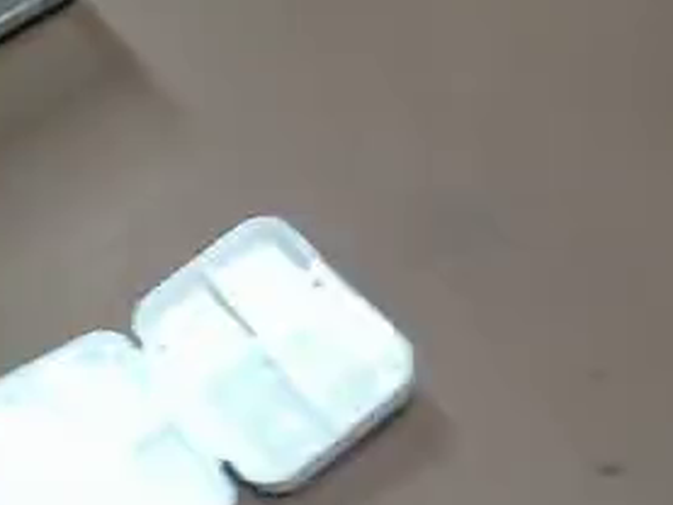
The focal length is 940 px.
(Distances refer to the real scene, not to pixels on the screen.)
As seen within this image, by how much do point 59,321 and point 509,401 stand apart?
197mm

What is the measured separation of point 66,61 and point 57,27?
3.6cm

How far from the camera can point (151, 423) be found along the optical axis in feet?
1.13

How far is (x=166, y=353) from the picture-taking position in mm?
367

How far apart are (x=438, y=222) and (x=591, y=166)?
0.07m

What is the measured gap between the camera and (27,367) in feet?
1.20

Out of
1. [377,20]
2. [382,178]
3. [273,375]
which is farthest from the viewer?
[377,20]

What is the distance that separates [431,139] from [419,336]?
0.362 ft

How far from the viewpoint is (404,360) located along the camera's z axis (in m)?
0.33

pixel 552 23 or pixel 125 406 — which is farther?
pixel 552 23

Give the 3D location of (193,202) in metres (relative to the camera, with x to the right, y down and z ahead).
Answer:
(-0.067, -0.022, 0.440)

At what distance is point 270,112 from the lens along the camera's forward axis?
47.2 cm

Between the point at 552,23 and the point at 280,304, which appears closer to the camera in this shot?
the point at 280,304

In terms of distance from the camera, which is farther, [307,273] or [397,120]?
[397,120]

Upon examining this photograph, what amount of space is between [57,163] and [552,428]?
285 millimetres

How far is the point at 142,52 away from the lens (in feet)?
1.73

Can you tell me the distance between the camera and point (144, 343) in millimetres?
370

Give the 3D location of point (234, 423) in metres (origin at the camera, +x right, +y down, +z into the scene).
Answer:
(-0.037, 0.062, 0.335)

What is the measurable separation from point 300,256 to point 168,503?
113mm

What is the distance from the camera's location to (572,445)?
0.32 m

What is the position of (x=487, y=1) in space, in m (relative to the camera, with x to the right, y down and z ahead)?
(0.075, -0.126, 0.496)

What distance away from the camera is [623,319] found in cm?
35.4

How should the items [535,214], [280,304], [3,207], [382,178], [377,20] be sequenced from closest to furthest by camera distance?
[280,304] → [535,214] → [382,178] → [3,207] → [377,20]
